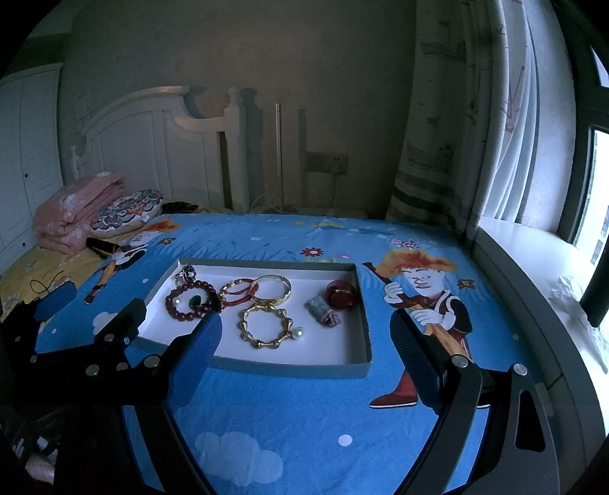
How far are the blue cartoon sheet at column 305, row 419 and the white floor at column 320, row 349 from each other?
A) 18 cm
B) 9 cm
B
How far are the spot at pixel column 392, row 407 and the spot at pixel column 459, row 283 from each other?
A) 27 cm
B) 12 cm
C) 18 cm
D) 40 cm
A
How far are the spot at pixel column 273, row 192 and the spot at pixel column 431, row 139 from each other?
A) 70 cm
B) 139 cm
A
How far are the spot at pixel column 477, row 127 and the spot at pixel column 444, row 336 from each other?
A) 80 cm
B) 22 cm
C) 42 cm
C
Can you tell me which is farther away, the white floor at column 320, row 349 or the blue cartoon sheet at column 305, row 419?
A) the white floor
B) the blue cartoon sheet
A
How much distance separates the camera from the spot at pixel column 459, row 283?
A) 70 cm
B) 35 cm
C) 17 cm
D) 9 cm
B
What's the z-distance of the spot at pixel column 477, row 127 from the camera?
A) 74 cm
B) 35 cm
B
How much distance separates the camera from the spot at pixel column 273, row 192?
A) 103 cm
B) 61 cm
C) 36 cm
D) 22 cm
A
